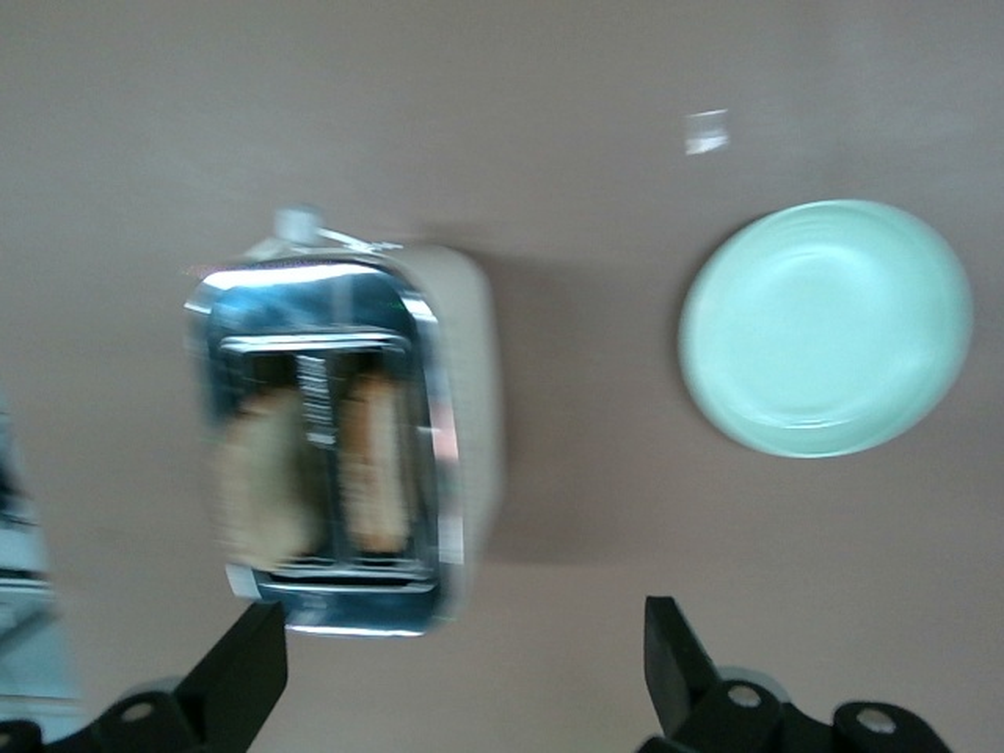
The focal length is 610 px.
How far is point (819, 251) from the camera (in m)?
0.462
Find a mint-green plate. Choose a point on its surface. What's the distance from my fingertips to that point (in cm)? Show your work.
Where the fingertips would meet: at (468, 613), depth ~ 16.4 cm
Mint-green plate: at (827, 322), depth ~ 47.5 cm
Forward = object depth - fingertip depth = 47.5 - 16.4 = 31.1 cm
Right of the fingertips ~ 26.2 cm
Down from the fingertips ~ -11.0 cm
Straight-line distance = sqrt(forward**2 + right**2 + down**2) = sqrt(31.1**2 + 26.2**2 + (-11.0)**2) = 42.1 cm
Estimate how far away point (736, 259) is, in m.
0.467
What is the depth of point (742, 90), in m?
0.449
